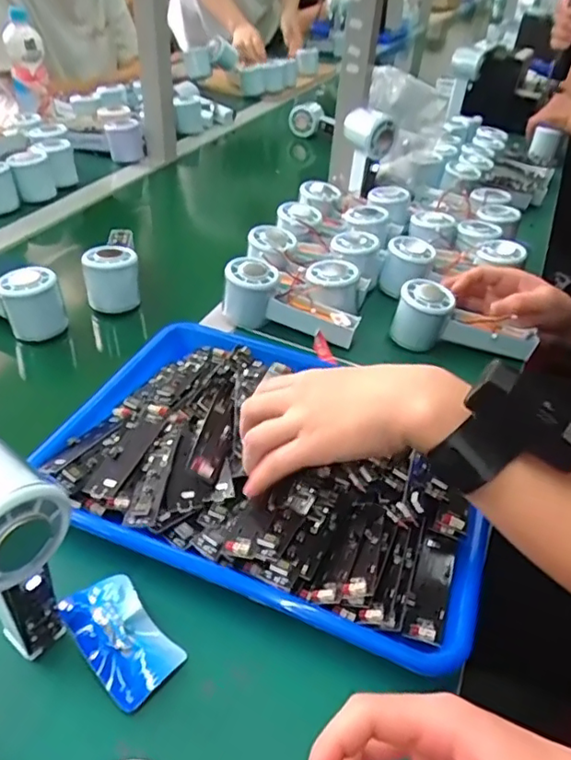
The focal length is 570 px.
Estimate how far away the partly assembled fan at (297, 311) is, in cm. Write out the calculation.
Opposite edges: (223, 292), (360, 318)
Physical size ≈ 15.0 cm
Apparent size = √((360 − 223)² + (318 − 292)²) = 139 px
Depth = focal length × physical size / apparent size = 570 × 15.0 / 139 = 61.5 cm
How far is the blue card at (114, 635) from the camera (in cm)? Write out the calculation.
Opposite edges: (76, 591), (153, 692)
Physical size ≈ 7.9 cm
Apparent size = √((153 − 76)² + (692 − 591)²) = 127 px
Depth = focal length × physical size / apparent size = 570 × 7.9 / 127 = 35.5 cm
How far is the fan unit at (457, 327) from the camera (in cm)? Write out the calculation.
Opposite edges: (395, 309), (535, 347)
Physical size ≈ 15.3 cm
Apparent size = √((535 − 395)² + (347 − 309)²) = 145 px
Depth = focal length × physical size / apparent size = 570 × 15.3 / 145 = 60.1 cm
